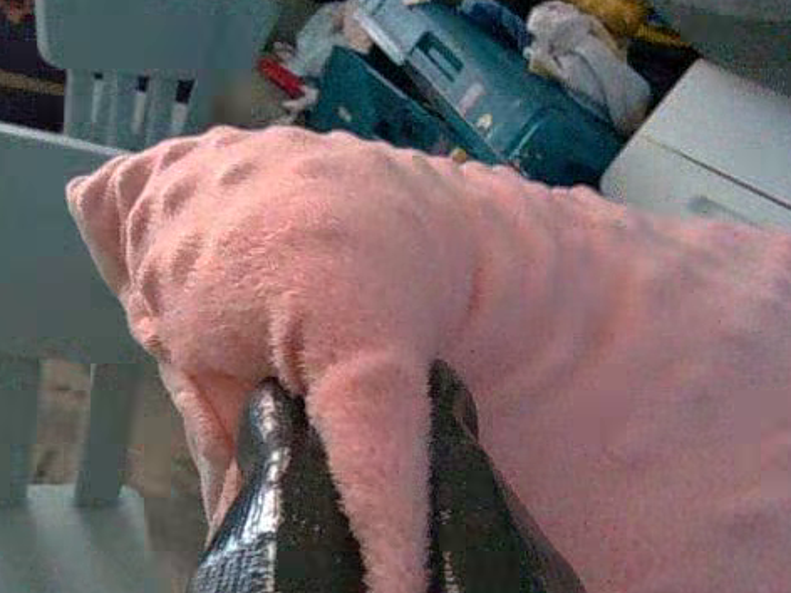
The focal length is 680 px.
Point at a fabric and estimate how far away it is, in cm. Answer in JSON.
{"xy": [575, 52], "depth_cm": 91.2}
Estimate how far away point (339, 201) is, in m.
0.093
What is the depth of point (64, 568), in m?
0.618
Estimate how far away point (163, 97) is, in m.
1.236
